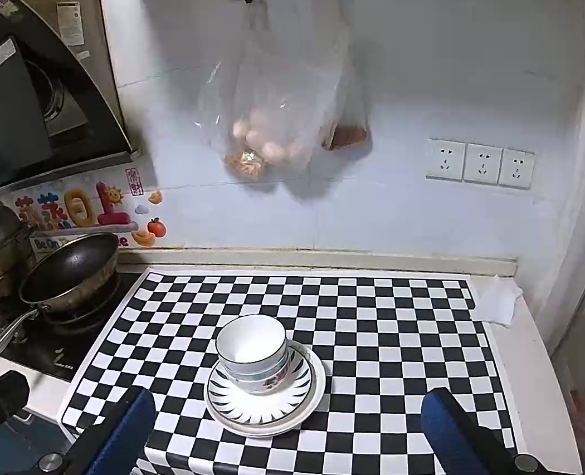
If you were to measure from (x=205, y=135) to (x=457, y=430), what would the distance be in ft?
2.204

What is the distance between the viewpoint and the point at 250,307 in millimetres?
772

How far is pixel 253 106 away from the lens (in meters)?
0.661

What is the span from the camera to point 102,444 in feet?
0.236

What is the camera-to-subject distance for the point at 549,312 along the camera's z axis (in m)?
0.649

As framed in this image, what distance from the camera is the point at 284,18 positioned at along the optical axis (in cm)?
59.3

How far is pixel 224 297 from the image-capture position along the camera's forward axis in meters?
0.813

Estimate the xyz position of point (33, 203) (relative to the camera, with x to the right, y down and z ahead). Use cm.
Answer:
(-90.8, -16.2, 96.4)

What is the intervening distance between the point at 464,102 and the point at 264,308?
634mm

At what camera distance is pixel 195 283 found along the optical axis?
2.856 feet

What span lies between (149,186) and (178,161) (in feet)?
0.395

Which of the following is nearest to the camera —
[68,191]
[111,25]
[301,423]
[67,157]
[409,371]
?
[301,423]

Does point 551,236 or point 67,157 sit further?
point 67,157

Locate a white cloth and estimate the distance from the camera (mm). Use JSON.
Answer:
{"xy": [501, 300], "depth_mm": 681}

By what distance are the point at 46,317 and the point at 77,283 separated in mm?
155

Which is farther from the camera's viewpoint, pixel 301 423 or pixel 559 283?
pixel 559 283

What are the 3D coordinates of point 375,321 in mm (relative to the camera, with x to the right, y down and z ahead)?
(176, 174, 697)

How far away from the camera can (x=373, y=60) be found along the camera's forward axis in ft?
2.030
